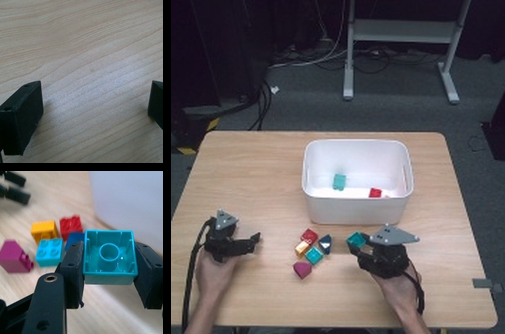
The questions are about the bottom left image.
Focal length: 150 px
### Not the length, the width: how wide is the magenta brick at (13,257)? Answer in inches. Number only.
1.6

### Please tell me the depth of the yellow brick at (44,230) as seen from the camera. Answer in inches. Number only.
8.0

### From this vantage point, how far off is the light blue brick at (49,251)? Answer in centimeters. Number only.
19.4

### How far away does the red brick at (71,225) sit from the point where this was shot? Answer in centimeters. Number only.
22.2

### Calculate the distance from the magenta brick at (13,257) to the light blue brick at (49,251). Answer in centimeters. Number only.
4.1

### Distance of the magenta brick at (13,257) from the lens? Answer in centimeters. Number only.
17.7

